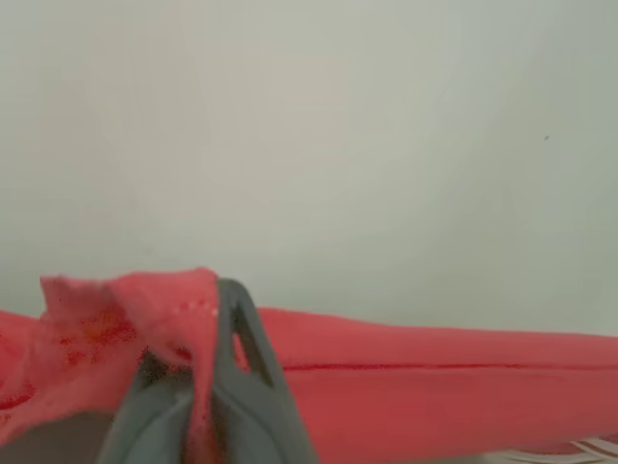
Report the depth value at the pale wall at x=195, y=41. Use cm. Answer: 40.7 cm.
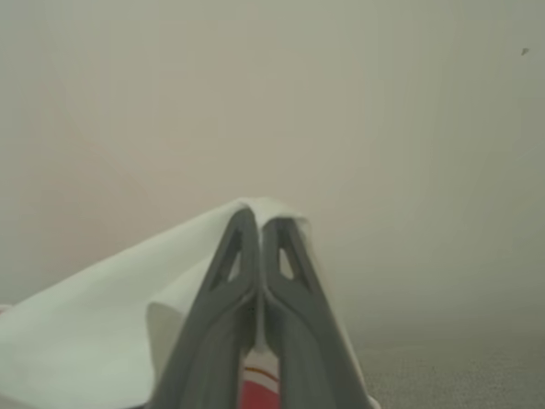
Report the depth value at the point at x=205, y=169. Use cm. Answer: 48.4 cm.
